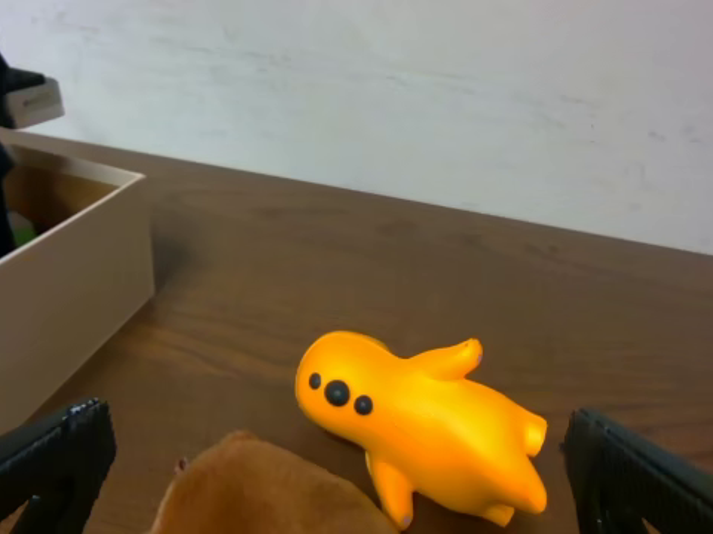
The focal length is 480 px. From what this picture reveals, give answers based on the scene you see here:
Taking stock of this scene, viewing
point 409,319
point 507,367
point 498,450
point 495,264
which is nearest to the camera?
point 498,450

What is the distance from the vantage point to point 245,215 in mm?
520

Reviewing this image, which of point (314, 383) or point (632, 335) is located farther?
point (632, 335)

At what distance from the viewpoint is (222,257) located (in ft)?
1.463

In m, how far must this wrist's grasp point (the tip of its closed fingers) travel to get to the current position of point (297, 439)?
0.213

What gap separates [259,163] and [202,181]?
0.078 meters

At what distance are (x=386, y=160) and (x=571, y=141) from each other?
0.213 metres

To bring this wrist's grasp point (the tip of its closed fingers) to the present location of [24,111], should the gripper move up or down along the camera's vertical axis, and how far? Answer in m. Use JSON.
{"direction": "up", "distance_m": 0.130}

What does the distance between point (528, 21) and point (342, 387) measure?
442 mm

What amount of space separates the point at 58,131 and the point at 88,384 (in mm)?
463

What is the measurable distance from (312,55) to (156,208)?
0.798ft

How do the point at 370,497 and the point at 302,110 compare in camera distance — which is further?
the point at 302,110

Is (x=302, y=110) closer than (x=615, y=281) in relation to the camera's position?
No

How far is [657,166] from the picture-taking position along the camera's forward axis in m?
0.570

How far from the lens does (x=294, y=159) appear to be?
0.606 m

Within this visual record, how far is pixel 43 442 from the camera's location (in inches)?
2.97

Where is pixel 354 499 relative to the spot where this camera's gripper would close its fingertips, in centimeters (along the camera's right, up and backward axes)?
(0.4, -5.8, -9.7)

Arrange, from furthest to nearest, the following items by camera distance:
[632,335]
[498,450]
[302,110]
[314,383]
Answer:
[302,110]
[632,335]
[314,383]
[498,450]

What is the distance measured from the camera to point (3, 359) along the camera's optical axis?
23.5 cm

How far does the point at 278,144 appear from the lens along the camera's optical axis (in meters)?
0.599

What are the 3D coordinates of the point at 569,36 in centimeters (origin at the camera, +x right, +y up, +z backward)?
(22.1, 24.0, -50.7)

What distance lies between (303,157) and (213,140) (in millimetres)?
118

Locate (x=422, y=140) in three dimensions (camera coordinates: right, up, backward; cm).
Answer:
(7.8, 15.2, -57.9)

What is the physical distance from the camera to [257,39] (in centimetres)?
53.5

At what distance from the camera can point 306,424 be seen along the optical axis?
30.3 centimetres

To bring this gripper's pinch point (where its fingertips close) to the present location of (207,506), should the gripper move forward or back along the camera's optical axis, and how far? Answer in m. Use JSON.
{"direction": "forward", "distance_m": 0.096}

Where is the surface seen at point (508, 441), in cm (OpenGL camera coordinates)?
(7.3, -8.5, -23.6)
